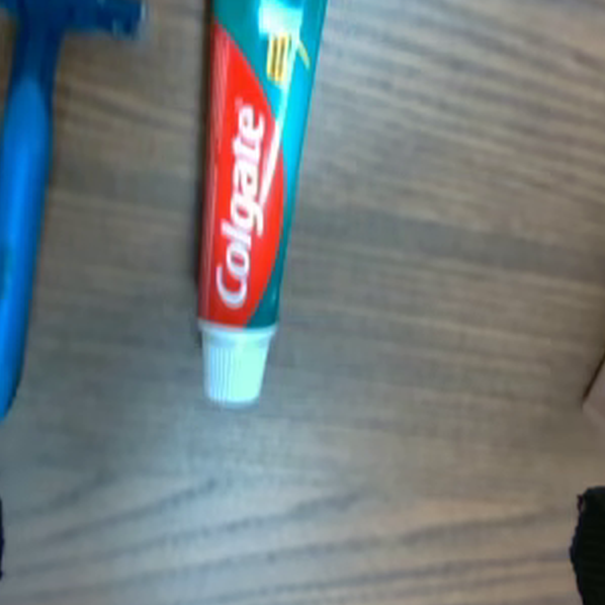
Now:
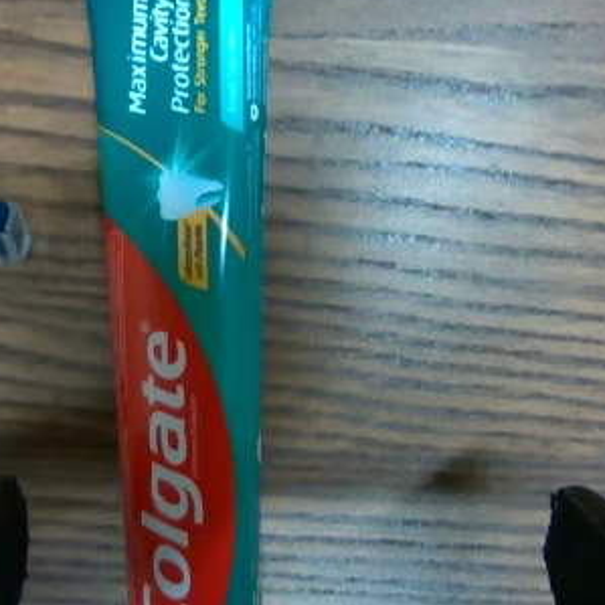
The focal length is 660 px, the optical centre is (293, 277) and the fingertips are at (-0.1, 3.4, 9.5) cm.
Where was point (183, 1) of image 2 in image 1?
out of view
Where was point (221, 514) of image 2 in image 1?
[273, 231]
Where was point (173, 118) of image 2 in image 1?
out of view
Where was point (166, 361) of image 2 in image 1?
[251, 128]
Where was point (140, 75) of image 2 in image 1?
out of view
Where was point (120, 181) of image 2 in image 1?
out of view
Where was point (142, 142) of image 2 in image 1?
out of view
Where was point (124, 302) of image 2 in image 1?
[225, 84]
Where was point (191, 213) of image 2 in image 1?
[279, 30]
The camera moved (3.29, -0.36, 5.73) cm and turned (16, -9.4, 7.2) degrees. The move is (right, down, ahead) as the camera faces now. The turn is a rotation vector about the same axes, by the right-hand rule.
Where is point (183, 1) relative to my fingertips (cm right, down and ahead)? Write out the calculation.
In image 1: out of view, so can't triangulate
Depth ≈ 10.4 cm
Right of the camera = (x − centre x) × depth / focal length = (183 − 293) × 10.4 / 660 = -1.7 cm
Down from the camera = (y − centre y) × depth / focal length = (1 − 277) × 10.4 / 660 = -4.3 cm
Offset = (right, down, depth) − fingertips = (-1.7, -4.3, 10.4) − (-0.1, 3.4, 9.5) = (-1.6, -7.7, 0.9) cm
Would the fingertips close on that exact spot? no
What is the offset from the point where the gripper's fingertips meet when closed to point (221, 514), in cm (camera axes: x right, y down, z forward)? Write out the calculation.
In image 1: (273, 231)
Lens distortion: small
With the camera's turn undone = (273, 231) rotated by (-16, 9.4, -7.2) degrees = (389, 414)
Shift in x = 389 − 221 = 168 px
Pixels from centre = 389 − 293 = 96 px
Depth = (focal length × move right − pixels from centre × move ahead) / shift = (660 × 3.29 − 96 × 5.73) / 168 = (2171.4 − 550.08) / 168 = 1621.32 / 168 = 9.7 cm
Right of the camera = (x − centre x) × depth / focal length = (221 − 293) × 9.7 / 660 = -1.1 cm
Down from the camera = (y − centre y) × depth / focal length = (514 − 277) × 9.7 / 660 = 3.5 cm
Offset = (right, down, depth) − fingertips = (-1.1, 3.5, 9.7) − (-0.1, 3.4, 9.5) = (-1.0, 0.1, 0.2) cm
Would the fingertips close on that exact spot? yes
